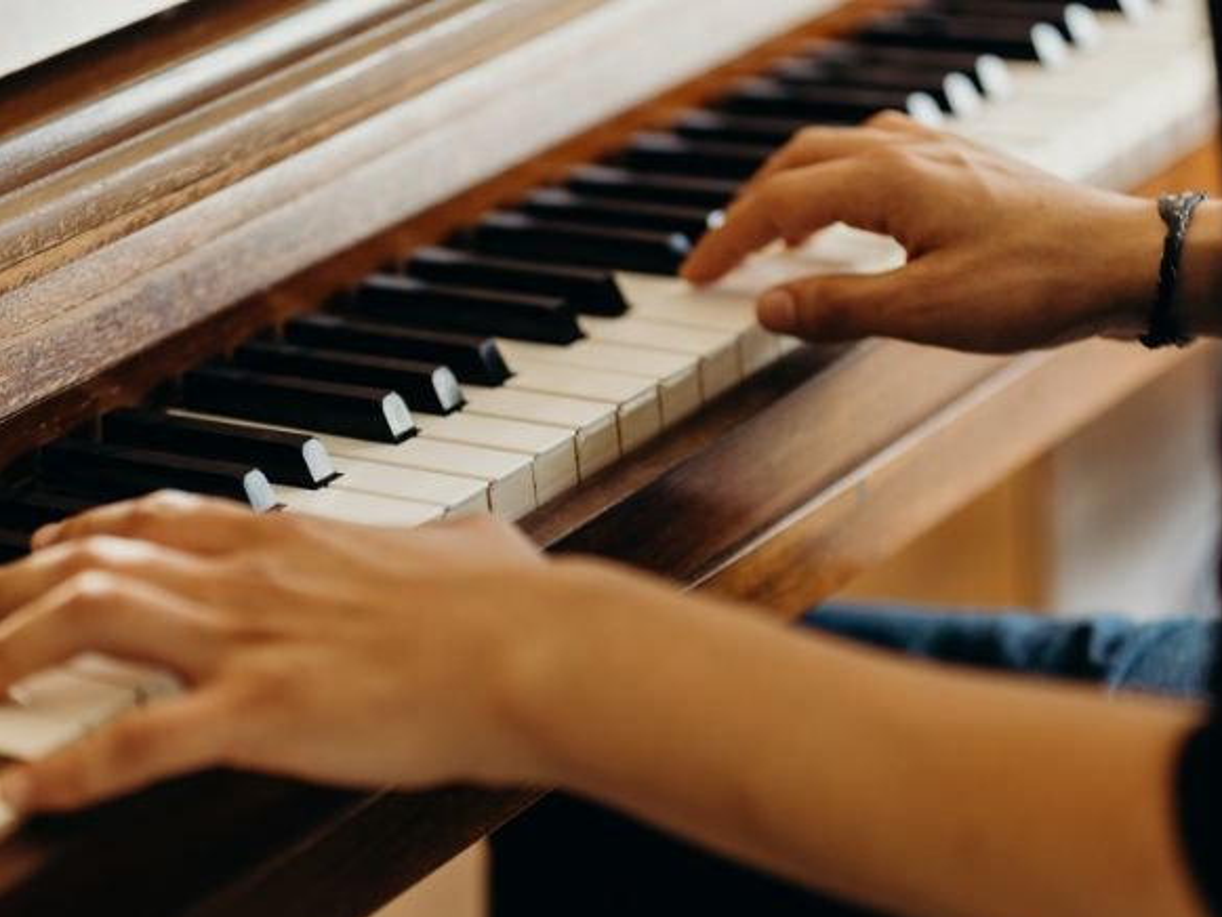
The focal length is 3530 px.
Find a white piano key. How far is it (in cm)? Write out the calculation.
Location: (438, 461)
Opposite edges: (177, 411), (531, 486)
Size in pixels = sqrt((531 - 177)^2 + (486 - 411)^2) = 362 px
True size: about 12.7 cm
Depth = focal length * true size / size in pixels = 3530 * 12.7 / 362 = 123.8 cm
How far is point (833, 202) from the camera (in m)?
1.372
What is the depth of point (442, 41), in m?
1.389
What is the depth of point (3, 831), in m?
1.064
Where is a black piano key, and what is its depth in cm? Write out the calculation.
Location: (299, 402)
Opposite edges: (184, 385), (413, 421)
Size in pixels = sqrt((413 - 184)^2 + (421 - 385)^2) = 232 px
True size: about 8.5 cm
Depth = focal length * true size / size in pixels = 3530 * 8.5 / 232 = 129.3 cm
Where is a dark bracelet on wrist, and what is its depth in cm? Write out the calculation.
Location: (1170, 272)
Opposite edges: (1162, 348), (1180, 192)
Size in pixels = sqrt((1180 - 1162)^2 + (348 - 192)^2) = 157 px
True size: about 5.9 cm
Depth = focal length * true size / size in pixels = 3530 * 5.9 / 157 = 132.7 cm
